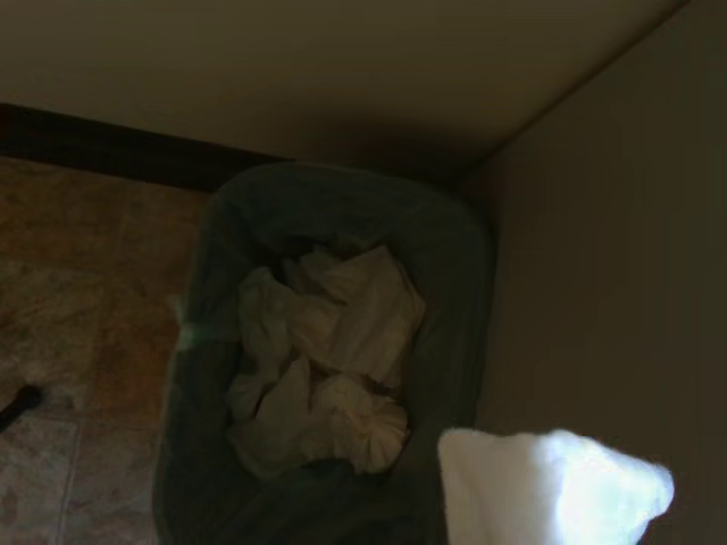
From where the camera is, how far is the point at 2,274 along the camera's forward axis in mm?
926

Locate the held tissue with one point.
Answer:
(545, 488)

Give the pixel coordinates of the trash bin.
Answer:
(449,341)

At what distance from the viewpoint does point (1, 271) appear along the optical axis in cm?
92.6
